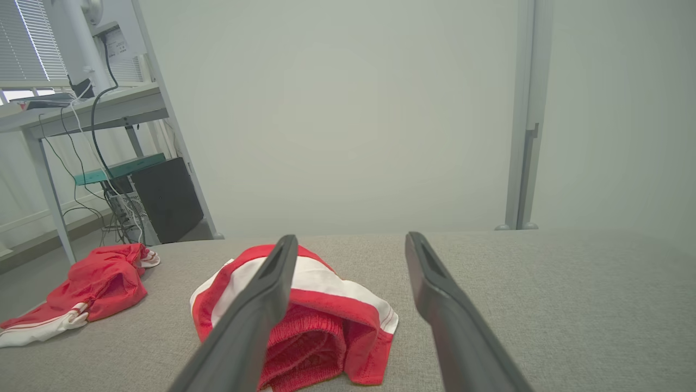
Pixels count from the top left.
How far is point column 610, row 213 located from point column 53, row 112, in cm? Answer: I'd say 174.1 cm.
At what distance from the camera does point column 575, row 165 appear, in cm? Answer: 62.3 cm from the camera.
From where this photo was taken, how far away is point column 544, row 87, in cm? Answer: I'd say 58.1 cm.
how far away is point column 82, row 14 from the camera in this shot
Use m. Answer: It's about 0.795 m away.
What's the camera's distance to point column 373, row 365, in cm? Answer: It's 22.9 cm away.
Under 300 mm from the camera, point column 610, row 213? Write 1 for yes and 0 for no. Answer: 0
